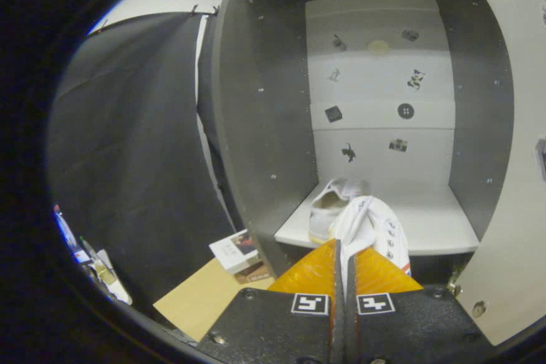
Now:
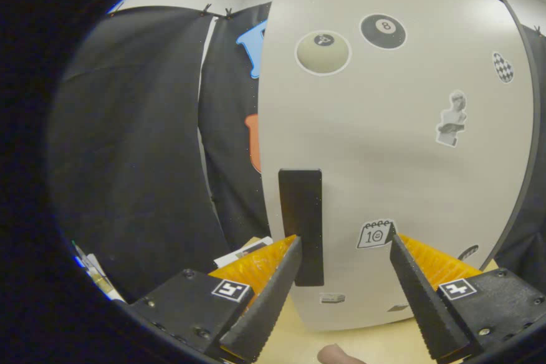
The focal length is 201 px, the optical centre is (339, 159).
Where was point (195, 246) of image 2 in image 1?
[202, 232]
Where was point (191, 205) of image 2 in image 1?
[197, 193]
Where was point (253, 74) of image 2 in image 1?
hidden
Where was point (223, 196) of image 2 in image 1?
[228, 183]
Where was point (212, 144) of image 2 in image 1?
[213, 132]
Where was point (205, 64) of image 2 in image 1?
[200, 58]
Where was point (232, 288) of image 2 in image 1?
on the gripper
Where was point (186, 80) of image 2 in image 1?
[182, 75]
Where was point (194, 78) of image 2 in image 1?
[190, 73]
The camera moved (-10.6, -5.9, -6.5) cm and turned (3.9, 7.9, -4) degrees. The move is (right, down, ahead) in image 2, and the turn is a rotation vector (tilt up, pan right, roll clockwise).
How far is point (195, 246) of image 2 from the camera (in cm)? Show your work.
Same point in image 1: (202, 232)
Lens distortion: too large to triangulate
Estimated depth ≈ 69.7 cm
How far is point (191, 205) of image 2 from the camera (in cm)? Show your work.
Same point in image 1: (197, 193)
Lens distortion: too large to triangulate
Estimated depth ≈ 71.7 cm
